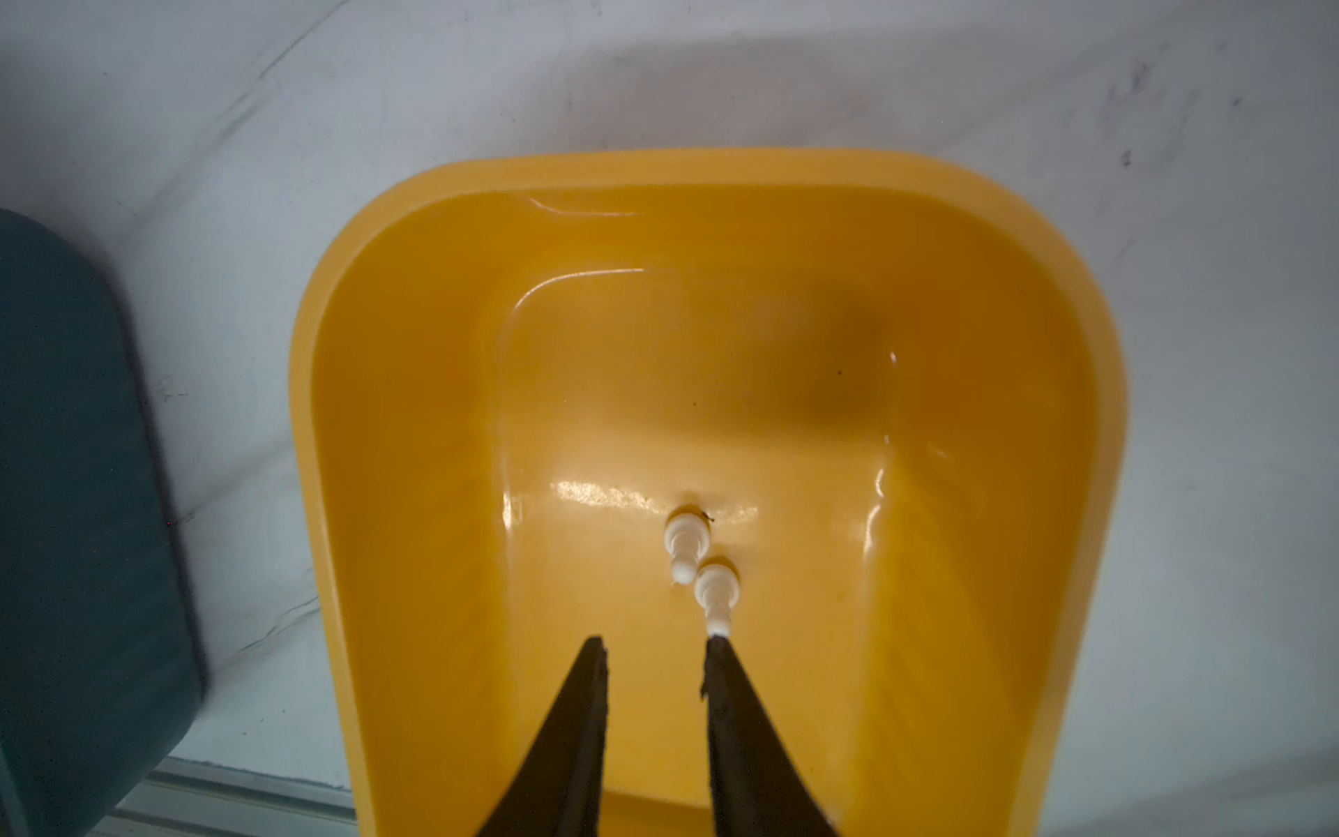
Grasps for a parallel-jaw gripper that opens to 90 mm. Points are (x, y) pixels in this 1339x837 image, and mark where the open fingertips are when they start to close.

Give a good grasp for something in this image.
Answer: [[702, 637], [713, 507]]

